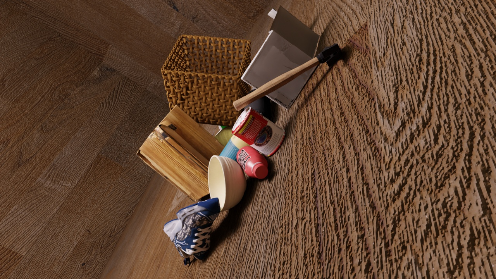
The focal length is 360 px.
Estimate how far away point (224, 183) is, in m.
0.92
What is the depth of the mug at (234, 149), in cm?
109.9
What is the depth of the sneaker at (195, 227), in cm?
94.1
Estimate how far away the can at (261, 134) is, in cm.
94.5
